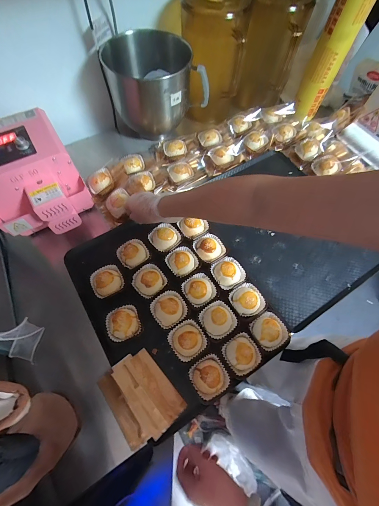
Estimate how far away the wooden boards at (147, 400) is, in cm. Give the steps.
Edge pixels: (112, 367), (162, 435)
Physical size ≈ 16.0 cm
Apparent size = sqrt((162 - 112)^2 + (435 - 367)^2) = 84 px
Focal length ≈ 240 px
Depth = focal length * physical size / apparent size = 240 * 16.0 / 84 = 45.7 cm
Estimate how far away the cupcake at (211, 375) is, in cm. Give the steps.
Edge pixels: (198, 360), (220, 395)
Physical size ≈ 7.8 cm
Apparent size = sqrt((220 - 198)^2 + (395 - 360)^2) = 41 px
Depth = focal length * physical size / apparent size = 240 * 7.8 / 41 = 45.7 cm
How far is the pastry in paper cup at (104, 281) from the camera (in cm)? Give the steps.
Edge pixels: (91, 287), (121, 274)
Physical size ≈ 7.3 cm
Apparent size = sqrt((121 - 91)^2 + (287 - 274)^2) = 33 px
Depth = focal length * physical size / apparent size = 240 * 7.3 / 33 = 53.1 cm
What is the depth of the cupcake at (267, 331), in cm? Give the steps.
Edge pixels: (259, 316), (281, 345)
Physical size ≈ 7.6 cm
Apparent size = sqrt((281 - 259)^2 + (345 - 316)^2) = 36 px
Depth = focal length * physical size / apparent size = 240 * 7.6 / 36 = 50.7 cm
